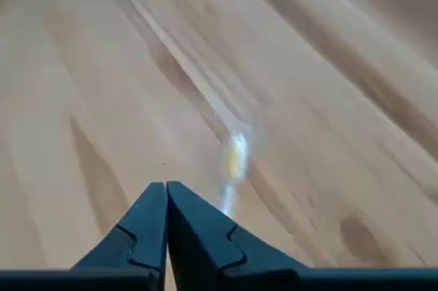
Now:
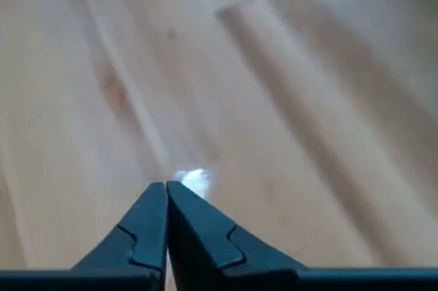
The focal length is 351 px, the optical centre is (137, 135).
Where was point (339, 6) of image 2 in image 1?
out of view
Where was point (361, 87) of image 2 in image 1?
[393, 5]
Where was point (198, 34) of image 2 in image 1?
[231, 1]
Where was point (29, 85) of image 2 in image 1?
[104, 82]
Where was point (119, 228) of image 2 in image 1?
on the gripper
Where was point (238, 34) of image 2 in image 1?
out of view
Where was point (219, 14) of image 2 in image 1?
out of view
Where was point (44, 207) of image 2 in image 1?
[139, 171]
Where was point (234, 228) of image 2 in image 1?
on the gripper
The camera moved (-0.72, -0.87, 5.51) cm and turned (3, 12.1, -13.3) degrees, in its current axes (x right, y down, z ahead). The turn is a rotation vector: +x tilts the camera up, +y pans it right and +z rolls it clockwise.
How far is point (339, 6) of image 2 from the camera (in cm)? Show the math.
In image 1: out of view, so can't triangulate
Depth by eye ≈ 26.8 cm
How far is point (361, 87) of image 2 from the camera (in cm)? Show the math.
In image 1: (393, 5)
Lens distortion: small
Without the rotation = (393, 5) rotated by (-3, -12.1, 13.3) degrees = (308, 86)
Parallax in x = 308 − 361 = -53 px
Pixels from centre = 308 − 137 = 171 px
Depth = (focal length × move right − pixels from centre × move ahead) ÷ parallax = (351 × (-0.72) − 171 × 5.51) ÷ (-53) = (-252.72 − 942.21) ÷ (-53) = -1194.93 ÷ (-53) = 22.5 cm
